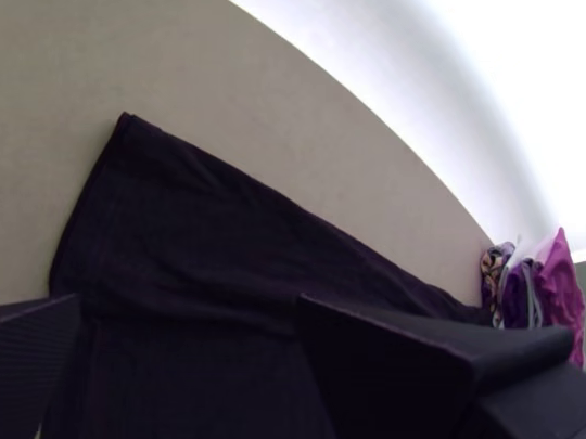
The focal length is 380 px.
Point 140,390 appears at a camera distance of 9.1 in.
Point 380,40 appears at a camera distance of 19.9 in.
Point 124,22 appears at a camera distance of 11.1 in.
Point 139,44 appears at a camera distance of 11.4 in.
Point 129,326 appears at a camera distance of 9.2 in.
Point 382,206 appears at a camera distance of 18.9 in.
